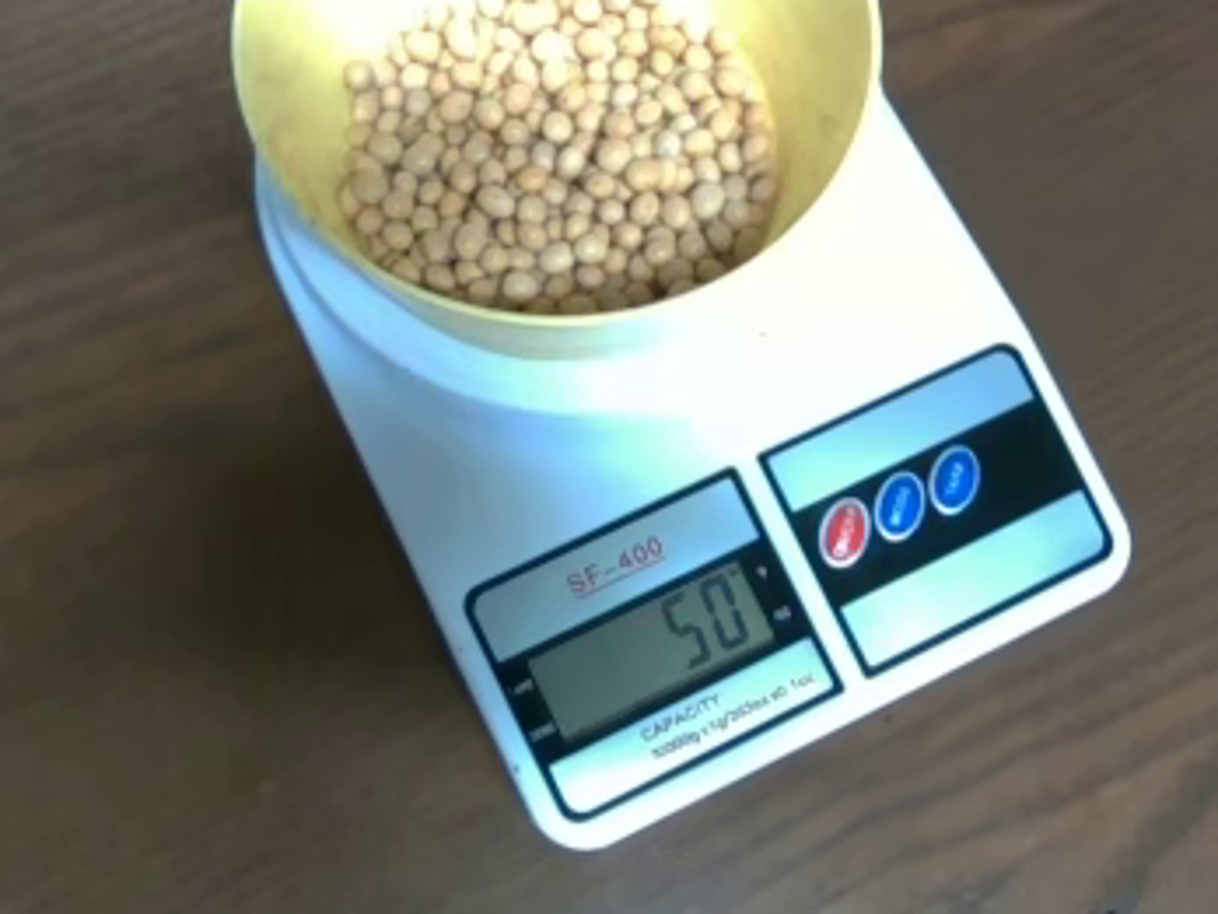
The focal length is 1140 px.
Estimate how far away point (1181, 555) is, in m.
0.277
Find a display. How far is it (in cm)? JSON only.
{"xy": [691, 628], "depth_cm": 25.0}
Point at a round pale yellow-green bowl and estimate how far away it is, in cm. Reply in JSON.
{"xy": [292, 68], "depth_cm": 22.0}
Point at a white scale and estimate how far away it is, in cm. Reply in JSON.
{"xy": [729, 551], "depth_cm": 25.2}
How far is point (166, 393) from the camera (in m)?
0.277
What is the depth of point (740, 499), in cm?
25.4
